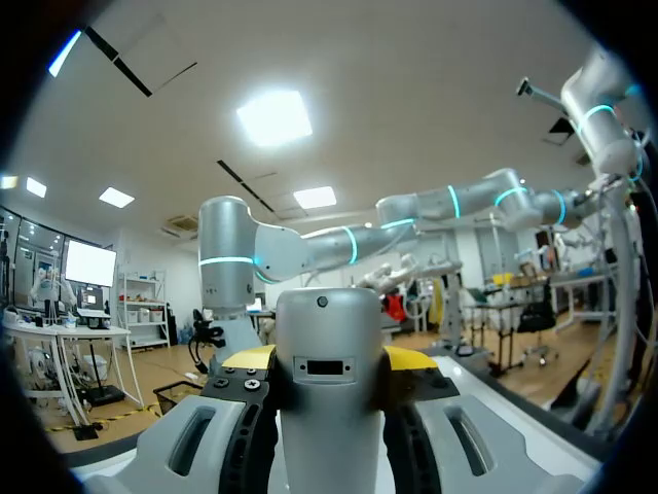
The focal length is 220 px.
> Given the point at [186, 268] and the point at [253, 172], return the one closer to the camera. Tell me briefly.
The point at [253, 172], by the look of it.
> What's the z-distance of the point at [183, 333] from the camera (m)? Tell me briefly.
Around 4.05 metres.
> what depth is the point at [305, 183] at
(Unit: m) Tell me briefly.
Looks like 3.06 metres.
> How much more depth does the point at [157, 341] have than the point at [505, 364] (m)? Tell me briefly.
Close to 1.59 metres.
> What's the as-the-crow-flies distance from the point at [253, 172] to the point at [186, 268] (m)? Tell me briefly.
Roughly 3.68 metres.
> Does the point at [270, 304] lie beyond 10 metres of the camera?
no
